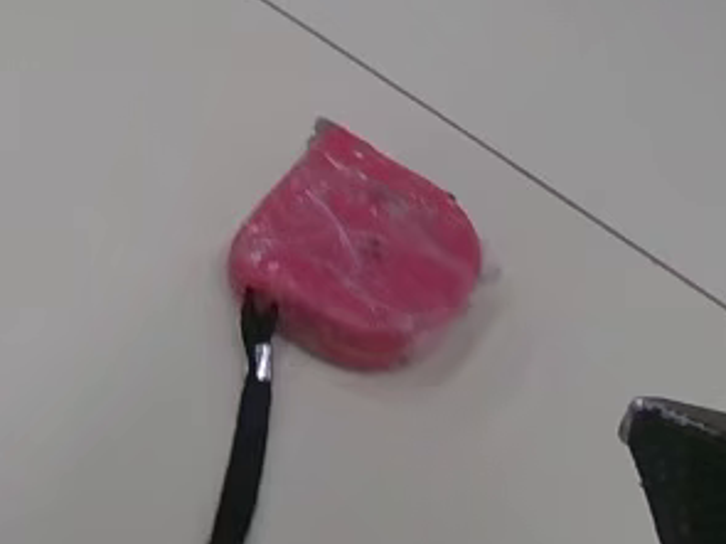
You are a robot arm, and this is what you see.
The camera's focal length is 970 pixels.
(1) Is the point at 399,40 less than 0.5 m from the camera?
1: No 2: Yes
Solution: 2
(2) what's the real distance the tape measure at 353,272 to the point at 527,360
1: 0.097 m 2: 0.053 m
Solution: 2
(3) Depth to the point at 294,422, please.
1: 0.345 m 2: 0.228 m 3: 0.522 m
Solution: 2
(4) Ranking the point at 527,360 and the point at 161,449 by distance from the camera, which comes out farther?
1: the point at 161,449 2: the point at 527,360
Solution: 2
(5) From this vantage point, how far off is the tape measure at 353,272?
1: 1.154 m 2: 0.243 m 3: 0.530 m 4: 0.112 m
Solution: 2
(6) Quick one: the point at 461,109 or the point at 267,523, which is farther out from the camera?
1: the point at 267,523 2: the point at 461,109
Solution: 2
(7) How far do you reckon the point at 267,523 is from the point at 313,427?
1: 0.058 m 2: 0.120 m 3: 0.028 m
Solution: 3
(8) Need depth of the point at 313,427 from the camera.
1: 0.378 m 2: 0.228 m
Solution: 2
